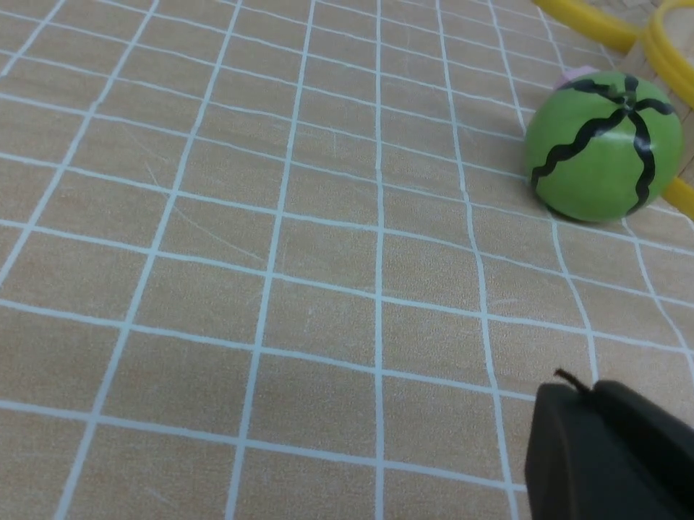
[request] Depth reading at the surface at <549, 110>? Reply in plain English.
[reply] Around 333 mm.
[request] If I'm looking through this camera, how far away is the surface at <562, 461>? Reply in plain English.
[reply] 98 mm from the camera.
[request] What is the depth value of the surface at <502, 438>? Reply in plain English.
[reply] About 246 mm.
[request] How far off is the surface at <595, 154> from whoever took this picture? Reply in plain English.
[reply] Maybe 313 mm.
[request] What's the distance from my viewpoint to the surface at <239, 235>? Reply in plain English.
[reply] Approximately 285 mm.
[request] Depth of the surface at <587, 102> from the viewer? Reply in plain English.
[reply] The camera is 317 mm from the surface at <587, 102>.
